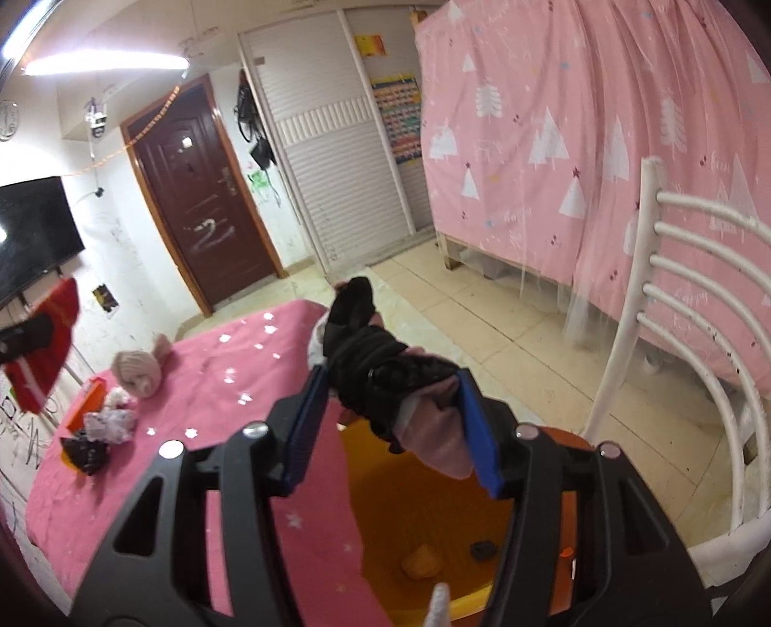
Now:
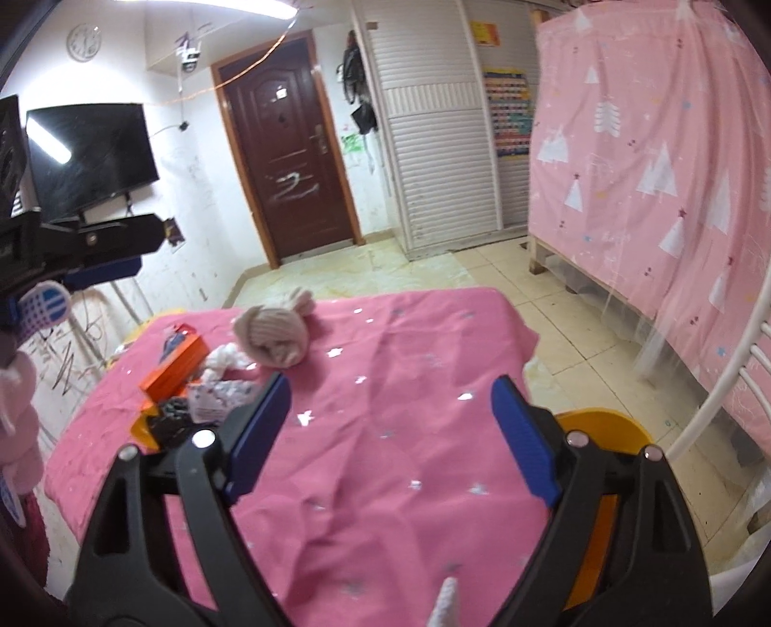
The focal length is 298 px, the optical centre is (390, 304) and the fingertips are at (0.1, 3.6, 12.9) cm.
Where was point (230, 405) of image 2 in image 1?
[108, 426]
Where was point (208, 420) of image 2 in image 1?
[96, 438]
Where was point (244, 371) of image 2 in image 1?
[128, 404]
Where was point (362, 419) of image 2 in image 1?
[178, 425]
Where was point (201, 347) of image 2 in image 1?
[102, 392]
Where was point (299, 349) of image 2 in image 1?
[149, 379]
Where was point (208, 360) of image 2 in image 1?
[106, 400]
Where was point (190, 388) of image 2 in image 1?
[84, 416]
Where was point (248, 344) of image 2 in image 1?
[121, 381]
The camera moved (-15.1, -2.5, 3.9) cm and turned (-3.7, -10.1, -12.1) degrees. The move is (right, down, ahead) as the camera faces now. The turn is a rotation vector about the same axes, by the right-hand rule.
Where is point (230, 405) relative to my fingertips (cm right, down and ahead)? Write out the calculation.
Match in image 1: (108, 426)
Lens distortion: too large to triangulate
Depth ≈ 19.1 cm
Right of the camera ≈ -12.1 cm
Down from the camera ≈ 7.7 cm
Offset = (right, down, depth) - fingertips = (-12.1, 7.7, 19.1) - (0.1, 3.6, 12.9) = (-12.2, 4.1, 6.2) cm
Between the fingers? no
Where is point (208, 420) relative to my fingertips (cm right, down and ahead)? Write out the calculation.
Match in image 1: (96, 438)
Lens distortion: too large to triangulate
Depth ≈ 18.0 cm
Right of the camera ≈ -13.7 cm
Down from the camera ≈ 8.8 cm
Offset = (right, down, depth) - fingertips = (-13.7, 8.8, 18.0) - (0.1, 3.6, 12.9) = (-13.8, 5.2, 5.1) cm
Between the fingers? no
